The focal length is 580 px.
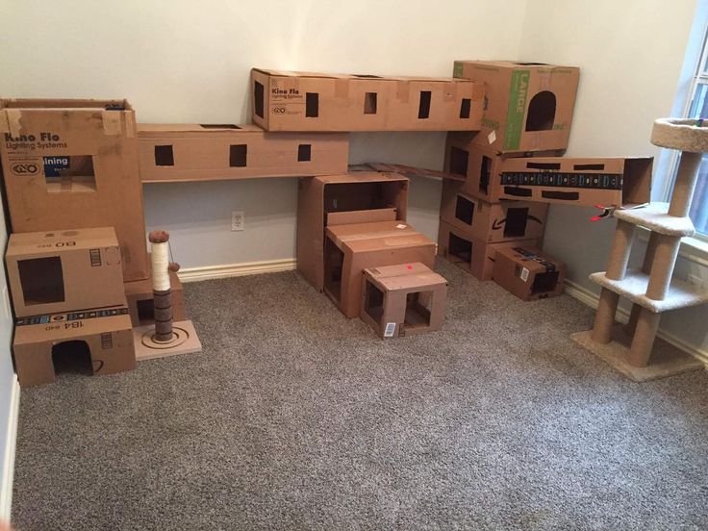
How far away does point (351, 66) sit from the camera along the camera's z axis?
3109 mm

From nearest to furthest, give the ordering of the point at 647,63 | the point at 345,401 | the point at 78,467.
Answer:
1. the point at 78,467
2. the point at 345,401
3. the point at 647,63

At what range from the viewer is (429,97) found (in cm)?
299

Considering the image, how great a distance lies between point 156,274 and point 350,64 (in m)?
1.55

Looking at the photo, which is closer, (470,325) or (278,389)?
(278,389)

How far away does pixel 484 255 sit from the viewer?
3.31 metres

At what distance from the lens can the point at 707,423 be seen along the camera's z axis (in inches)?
86.4

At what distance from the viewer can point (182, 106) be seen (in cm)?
284

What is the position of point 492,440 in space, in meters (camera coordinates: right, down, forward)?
(0.49, 0.61, 2.04)

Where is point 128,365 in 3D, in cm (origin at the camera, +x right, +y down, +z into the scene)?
(-89, 39, 228)

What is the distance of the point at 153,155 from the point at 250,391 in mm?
1174

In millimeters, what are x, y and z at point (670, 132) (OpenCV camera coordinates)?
(1195, -504, 2188)

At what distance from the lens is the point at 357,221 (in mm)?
3000

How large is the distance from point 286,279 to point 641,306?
1784mm

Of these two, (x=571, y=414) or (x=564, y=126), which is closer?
(x=571, y=414)

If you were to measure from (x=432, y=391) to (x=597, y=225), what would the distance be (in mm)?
1438

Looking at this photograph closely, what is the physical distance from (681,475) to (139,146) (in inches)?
97.2

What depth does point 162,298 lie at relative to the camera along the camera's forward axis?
2396 millimetres

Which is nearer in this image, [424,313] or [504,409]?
[504,409]

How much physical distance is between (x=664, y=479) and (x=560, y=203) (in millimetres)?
1372

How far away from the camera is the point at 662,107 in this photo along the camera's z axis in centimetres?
267

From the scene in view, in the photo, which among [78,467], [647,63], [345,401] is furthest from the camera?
[647,63]

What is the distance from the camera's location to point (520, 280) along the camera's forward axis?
10.3ft
